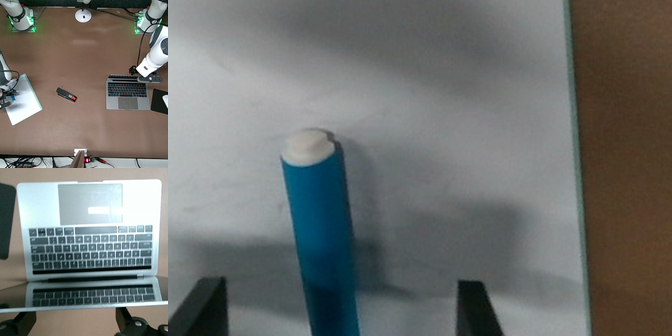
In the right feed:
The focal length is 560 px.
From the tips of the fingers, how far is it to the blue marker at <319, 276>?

The fingertips are 0.012 m from the blue marker at <319, 276>.

